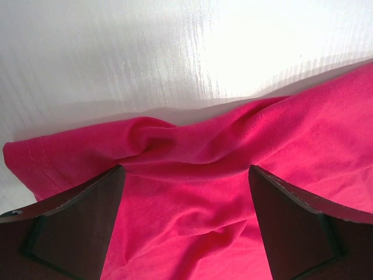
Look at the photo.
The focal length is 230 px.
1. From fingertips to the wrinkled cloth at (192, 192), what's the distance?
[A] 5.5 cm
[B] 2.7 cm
[B]
